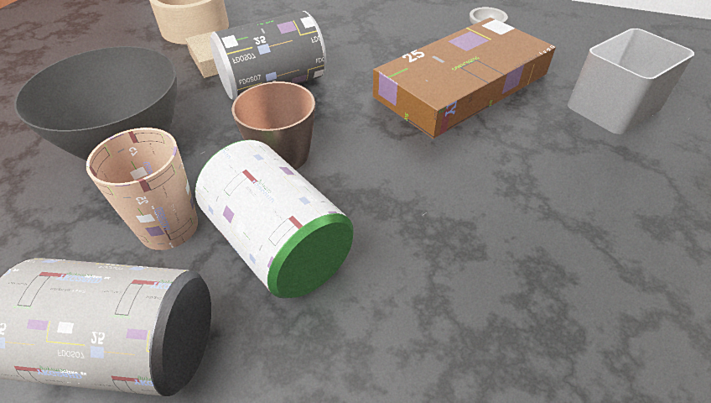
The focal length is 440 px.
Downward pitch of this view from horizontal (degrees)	48
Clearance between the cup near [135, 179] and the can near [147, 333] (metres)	0.04
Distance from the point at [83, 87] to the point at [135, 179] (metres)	0.16
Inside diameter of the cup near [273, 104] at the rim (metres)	0.07
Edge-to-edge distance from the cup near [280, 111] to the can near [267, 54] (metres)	0.05
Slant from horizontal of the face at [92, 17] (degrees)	0
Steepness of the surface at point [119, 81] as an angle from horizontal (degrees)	66
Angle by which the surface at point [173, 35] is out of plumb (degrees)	0
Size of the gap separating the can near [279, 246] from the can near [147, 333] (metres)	0.03
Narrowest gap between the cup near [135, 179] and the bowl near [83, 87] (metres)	0.03
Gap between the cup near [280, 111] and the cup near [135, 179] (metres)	0.06
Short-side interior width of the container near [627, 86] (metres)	0.06
